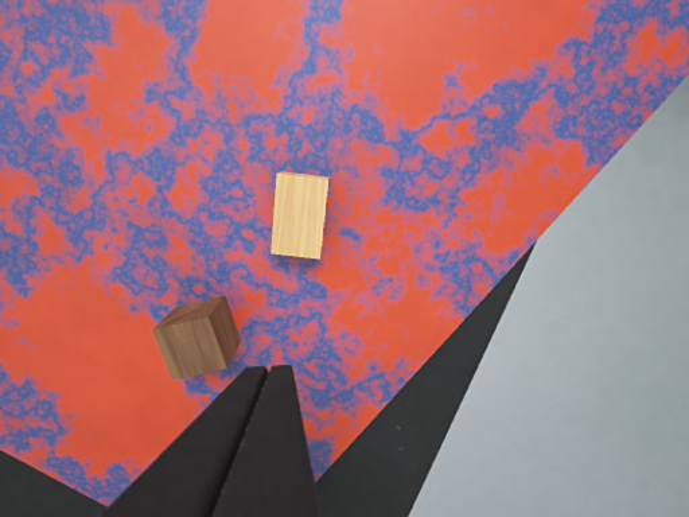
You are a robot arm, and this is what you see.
- camera distance: the block at (299,214) less than the point at (415,385)?
Options: Yes | No
- Yes
- How far back from the lens is the point at (217,140)?
Options: 154 mm | 248 mm
- 248 mm
- How much deeper does the point at (661,489) sit in the image than the point at (283,325)?
Options: 1140 mm | 539 mm
- 1140 mm
- Calculate the distance from the block at (299,214) to the point at (217,140).
Options: 135 mm | 38 mm | 71 mm | 255 mm
- 71 mm
- Along the viewing direction, how far away is the point at (113,162)?
Options: 441 mm | 252 mm
- 252 mm
- Please tell me the depth of the point at (240,326) as seen from the camera.
Options: 108 mm | 66 mm | 175 mm | 283 mm
- 283 mm
